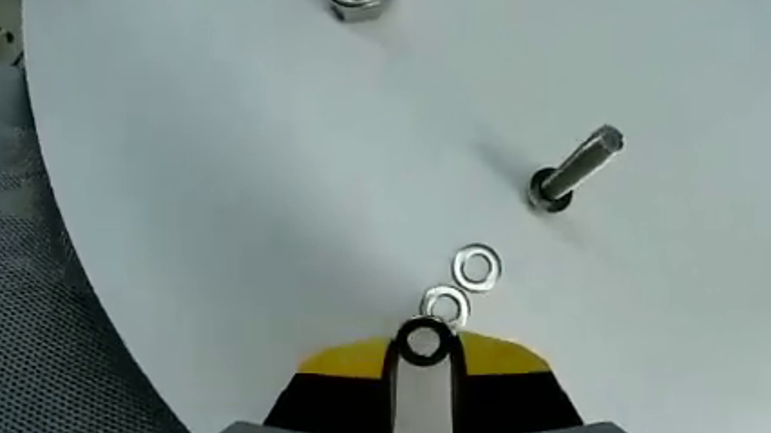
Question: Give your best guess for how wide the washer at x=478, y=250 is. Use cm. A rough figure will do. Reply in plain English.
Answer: Approximately 2 centimeters.

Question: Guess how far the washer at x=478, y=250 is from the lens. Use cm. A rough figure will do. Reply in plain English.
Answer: Close to 15 centimeters.

